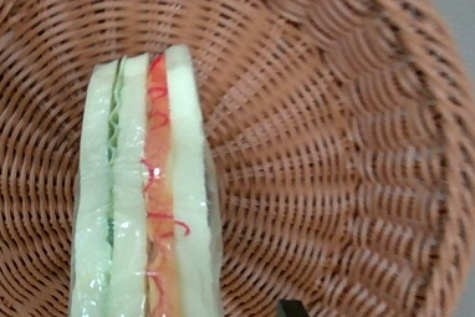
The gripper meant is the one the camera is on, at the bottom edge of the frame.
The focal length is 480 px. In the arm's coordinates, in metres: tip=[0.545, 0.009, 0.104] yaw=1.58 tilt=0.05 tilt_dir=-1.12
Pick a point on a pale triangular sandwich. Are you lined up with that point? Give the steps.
Pale triangular sandwich: at (142, 246)
Going straight down, the gripper lands at: (139, 307)
Offset right in the image: about 0.001 m
Offset up in the image: about 0.019 m
Image right, in the arm's axes = (cos(yaw), sin(yaw)) = (cos(1.58), sin(1.58)) = (-0.009, 1.000)
Image up, in the arm's axes = (-sin(yaw), cos(yaw)) = (-1.000, -0.009)
Move = offset right * image right + offset up * image up = 0.001 * (-0.009, 1.000) + 0.019 * (-1.000, -0.009) = (-0.019, 0.001) m
Target = tip + move = (0.545, 0.009) + (-0.019, 0.001) = (0.526, 0.010) m
Length of the move = sqrt((-0.019)^2 + 0.001^2) = 0.019 m
Lined up (within 0.02 m)? 0.019 < 0.02, so yes
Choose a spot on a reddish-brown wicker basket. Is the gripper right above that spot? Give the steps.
Reddish-brown wicker basket: at (357, 97)
Going straight down, the gripper lands at: (139, 307)
Offset right in the image: about 0.098 m
Offset up in the image: about 0.064 m
Image right, in the arm's axes = (cos(yaw), sin(yaw)) = (cos(1.58), sin(1.58)) = (-0.009, 1.000)
Image up, in the arm's axes = (-sin(yaw), cos(yaw)) = (-1.000, -0.009)
Move = offset right * image right + offset up * image up = 0.098 * (-0.009, 1.000) + 0.064 * (-1.000, -0.009) = (-0.065, 0.097) m
Target = tip + move = (0.545, 0.009) + (-0.065, 0.097) = (0.480, 0.106) m
Length of the move = sqrt((-0.065)^2 + 0.097^2) = 0.117 m
Lined up (within 0.02 m)? 0.117 >= 0.02, so no
